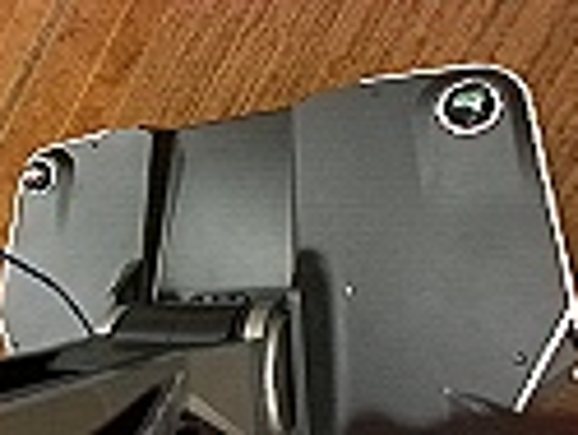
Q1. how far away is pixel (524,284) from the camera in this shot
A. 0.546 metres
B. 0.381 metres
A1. B. 0.381 metres

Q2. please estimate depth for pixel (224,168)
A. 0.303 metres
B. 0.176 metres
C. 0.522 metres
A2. C. 0.522 metres

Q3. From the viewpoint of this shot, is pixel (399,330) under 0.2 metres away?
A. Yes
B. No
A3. B. No

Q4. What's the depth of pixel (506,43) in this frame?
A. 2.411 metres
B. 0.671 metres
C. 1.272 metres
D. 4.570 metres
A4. B. 0.671 metres

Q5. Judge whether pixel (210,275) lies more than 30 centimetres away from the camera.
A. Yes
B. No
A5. A. Yes

